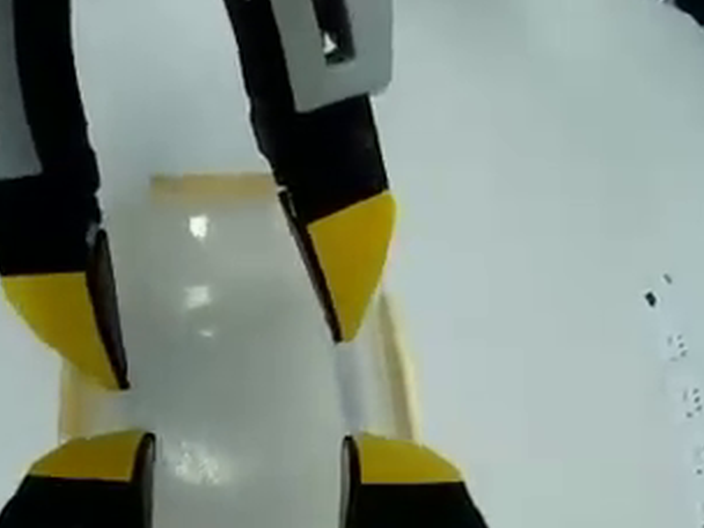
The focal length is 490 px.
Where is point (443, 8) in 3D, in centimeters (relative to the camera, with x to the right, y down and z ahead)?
(10.1, -24.2, 42.5)

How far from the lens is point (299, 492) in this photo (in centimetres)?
20.5

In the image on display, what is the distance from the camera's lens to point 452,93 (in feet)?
1.174

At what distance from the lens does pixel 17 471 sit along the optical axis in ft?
0.557

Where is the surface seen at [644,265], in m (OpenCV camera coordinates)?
(0.226, 0.009, 0.325)

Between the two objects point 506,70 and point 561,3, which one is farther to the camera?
point 561,3

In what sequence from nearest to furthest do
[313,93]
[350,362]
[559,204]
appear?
[313,93] < [350,362] < [559,204]

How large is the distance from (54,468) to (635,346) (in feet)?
1.076

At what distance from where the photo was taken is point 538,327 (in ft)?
0.906

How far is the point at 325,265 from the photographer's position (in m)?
0.115

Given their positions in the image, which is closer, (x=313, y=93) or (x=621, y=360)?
(x=313, y=93)

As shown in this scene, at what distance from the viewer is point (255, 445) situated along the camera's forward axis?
20.9 cm

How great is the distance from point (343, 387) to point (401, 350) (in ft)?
0.120

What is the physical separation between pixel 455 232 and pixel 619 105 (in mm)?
282

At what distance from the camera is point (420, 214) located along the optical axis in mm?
294

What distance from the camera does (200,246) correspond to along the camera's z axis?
0.248 meters

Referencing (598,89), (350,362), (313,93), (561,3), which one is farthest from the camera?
(561,3)

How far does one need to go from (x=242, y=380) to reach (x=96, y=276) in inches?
5.21

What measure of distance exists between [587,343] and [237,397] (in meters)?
0.210

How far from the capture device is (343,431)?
0.223 metres

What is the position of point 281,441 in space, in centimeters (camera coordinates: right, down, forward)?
(-2.9, 8.2, 21.4)

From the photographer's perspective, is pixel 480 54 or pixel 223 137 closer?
pixel 223 137

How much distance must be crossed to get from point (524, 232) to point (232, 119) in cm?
20.4
